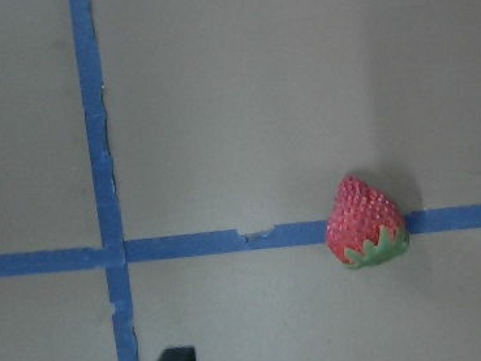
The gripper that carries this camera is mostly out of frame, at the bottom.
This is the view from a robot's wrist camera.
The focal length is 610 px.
Input: Report the horizontal and vertical correction that brings the gripper in line with the strawberry near (365, 223). (Unit: inches)
Output: It needs 0.0in left and 0.8in up.
Input: How far in front of the tool tip does the strawberry near (365, 223) sit along the gripper's axis, ignoring sideways offset, in inches?
Output: That'd be 2.8in.
